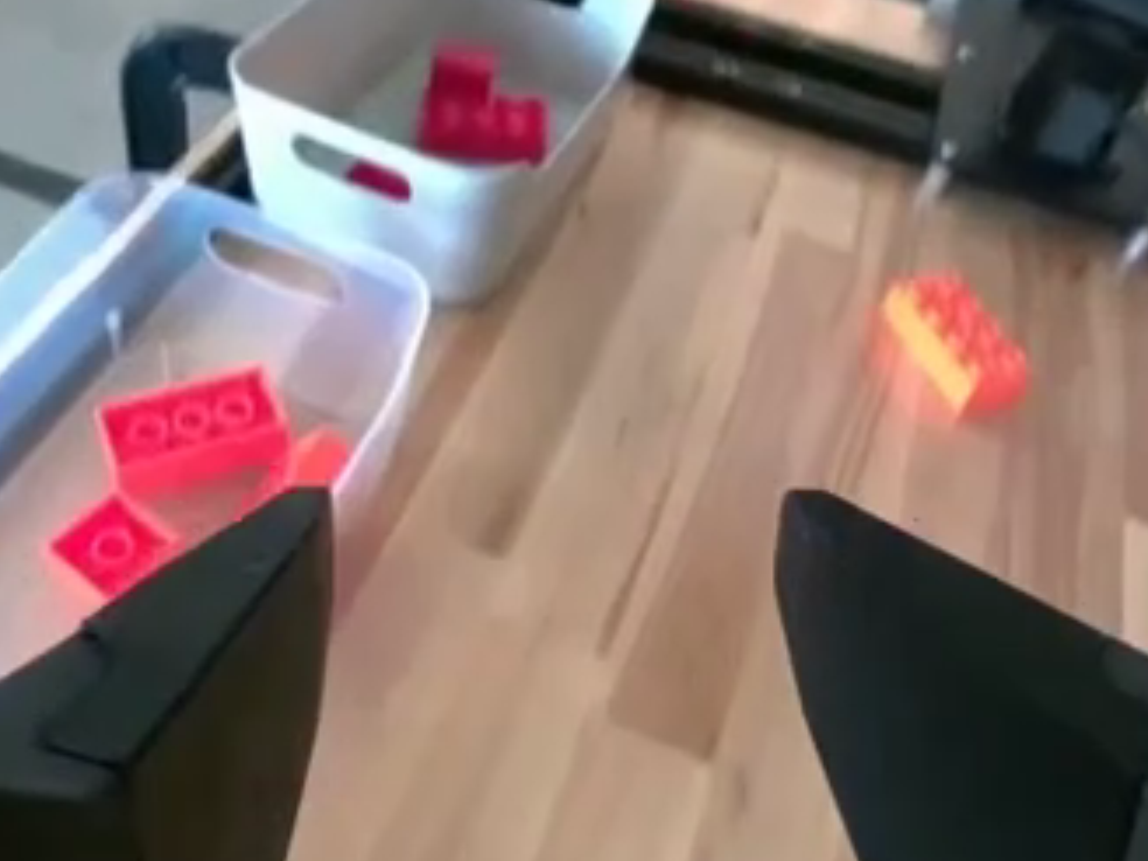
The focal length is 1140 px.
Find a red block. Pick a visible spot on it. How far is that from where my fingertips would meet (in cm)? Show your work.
Where the fingertips would meet: pixel (578, 548), depth ≈ 11.0 cm
Red block: pixel (190, 432), depth ≈ 41.6 cm
Ahead = object depth - fingertip depth = 41.6 - 11.0 = 30.6 cm
Right of the fingertips ≈ -11.3 cm
Down from the fingertips ≈ 1.1 cm
Straight-line distance = √(ahead² + right² + down²) = √(30.6² + (-11.3)² + 1.1²) = 32.6 cm
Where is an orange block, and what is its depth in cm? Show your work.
Location: (960, 344)
Edge pixels: (905, 281), (1007, 405)
Size in the image = √((1007 - 905)² + (405 - 281)²) = 161 px
Real size ≈ 7.1 cm
Depth = focal length · real size / size in the image = 1140 · 7.1 / 161 = 50.3 cm
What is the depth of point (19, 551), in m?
0.40
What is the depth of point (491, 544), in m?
0.43
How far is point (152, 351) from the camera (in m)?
0.47
